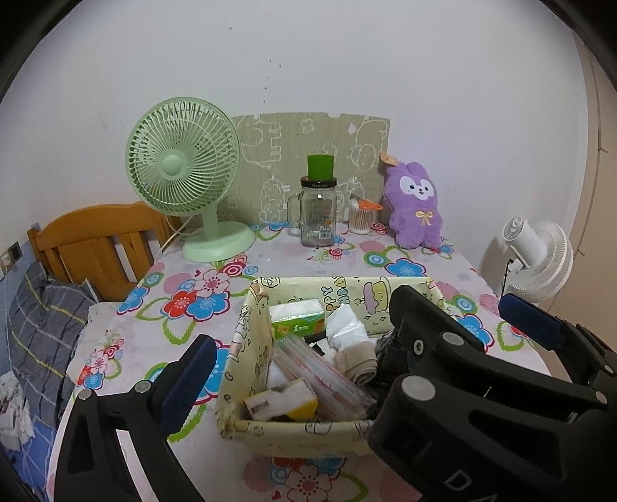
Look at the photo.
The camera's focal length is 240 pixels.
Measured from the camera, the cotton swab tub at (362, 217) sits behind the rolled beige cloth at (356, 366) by thirty-five centimetres.
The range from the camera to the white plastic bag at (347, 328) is twenty-two centimetres.
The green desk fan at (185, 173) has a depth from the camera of thirty-two centimetres.
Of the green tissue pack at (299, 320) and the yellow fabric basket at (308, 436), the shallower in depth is the yellow fabric basket.
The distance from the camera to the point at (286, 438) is eleven centimetres.
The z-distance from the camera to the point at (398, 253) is forty-eight centimetres.
